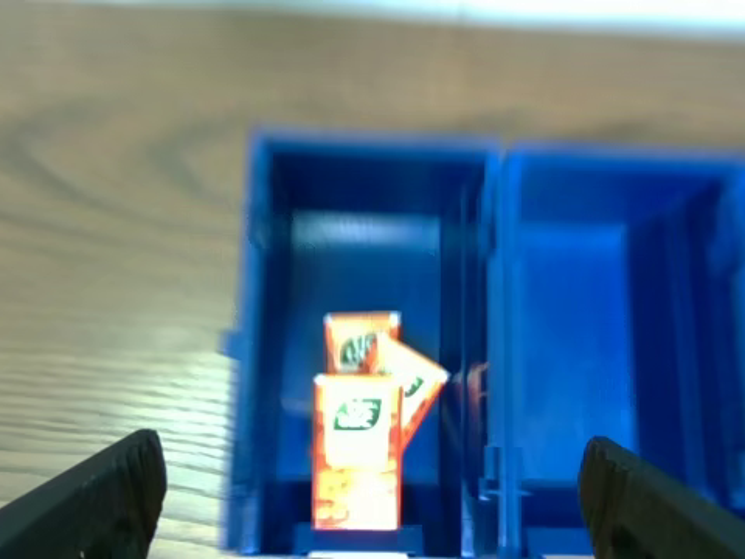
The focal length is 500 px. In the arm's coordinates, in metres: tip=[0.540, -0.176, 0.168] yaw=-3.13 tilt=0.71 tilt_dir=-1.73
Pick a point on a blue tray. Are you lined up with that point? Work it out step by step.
Blue tray: pixel (646, 278)
Spot straight below the gripper: (340, 431)
Gap right in the picture ~ 0.152 m
Gap up in the picture ~ 0.075 m
Picture right, in the arm's axes = (cos(yaw), sin(yaw)) = (cos(-3.13), sin(-3.13)) = (-1.000, -0.012)
Picture up, in the arm's axes = (-sin(yaw), cos(yaw)) = (0.012, -1.000)
Move = gap right * picture right + gap up * picture up = 0.152 * (-1.000, -0.012) + 0.075 * (0.012, -1.000) = (-0.151, -0.077) m
Target = tip + move = (0.540, -0.176) + (-0.151, -0.077) = (0.389, -0.253) m
Distance to move = sqrt((-0.151)**2 + (-0.077)**2) = 0.169 m
Lined up (within 0.02 m)? 0.169 >= 0.02, so no
